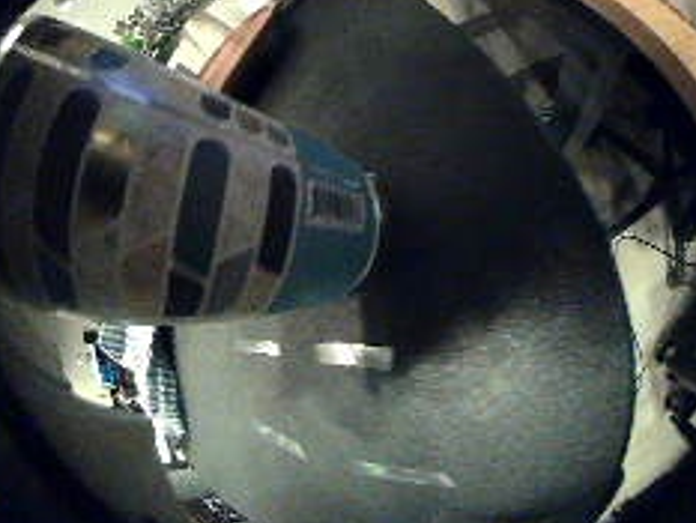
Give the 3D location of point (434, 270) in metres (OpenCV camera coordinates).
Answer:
(0.032, 0.004, 0.083)

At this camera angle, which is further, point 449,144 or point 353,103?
point 353,103

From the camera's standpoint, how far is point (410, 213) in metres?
0.089

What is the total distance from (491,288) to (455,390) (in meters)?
0.040

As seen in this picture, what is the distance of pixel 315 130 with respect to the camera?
126mm

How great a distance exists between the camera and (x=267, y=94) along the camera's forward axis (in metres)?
0.172

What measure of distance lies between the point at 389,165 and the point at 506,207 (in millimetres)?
54

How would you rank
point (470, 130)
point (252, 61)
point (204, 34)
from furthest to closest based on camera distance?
point (204, 34) > point (252, 61) > point (470, 130)

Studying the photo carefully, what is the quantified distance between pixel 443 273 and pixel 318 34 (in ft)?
0.792

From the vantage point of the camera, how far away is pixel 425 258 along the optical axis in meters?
0.085

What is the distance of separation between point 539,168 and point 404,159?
57 millimetres

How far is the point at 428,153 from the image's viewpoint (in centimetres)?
8.5

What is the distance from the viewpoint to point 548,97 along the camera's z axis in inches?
16.91

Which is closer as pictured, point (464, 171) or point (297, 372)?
point (464, 171)

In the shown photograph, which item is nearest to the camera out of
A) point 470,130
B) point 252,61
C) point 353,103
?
point 470,130

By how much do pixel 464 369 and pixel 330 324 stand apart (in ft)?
0.197

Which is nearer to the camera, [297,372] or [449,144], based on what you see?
[449,144]

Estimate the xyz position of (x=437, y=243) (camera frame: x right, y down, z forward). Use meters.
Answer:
(0.034, -0.006, 0.082)

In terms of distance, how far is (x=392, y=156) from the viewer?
0.309ft

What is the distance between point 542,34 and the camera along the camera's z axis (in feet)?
0.898

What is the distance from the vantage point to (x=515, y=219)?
6.6 cm

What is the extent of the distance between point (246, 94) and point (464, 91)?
24.3cm

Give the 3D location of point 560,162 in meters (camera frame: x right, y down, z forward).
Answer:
(0.078, -0.030, 0.055)
